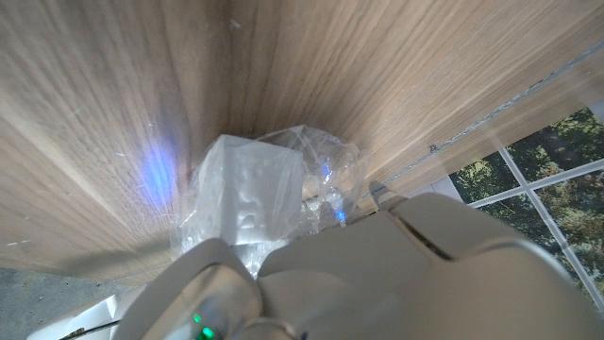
**Which is further into the scene, pixel (140,93) or pixel (398,117)?**
pixel (398,117)

**From this vantage point, how far off is pixel (252,55)? Answer in inches.**
2.4

**Check which of pixel (183,105) and pixel (103,224) is farther from the camera.**
pixel (103,224)

**Is the separation between pixel (125,98) and the camera under 1 inch?**
No.

**Work out how far pixel (320,93) is from the camera's viewpoint. Answer in inches.**
3.1

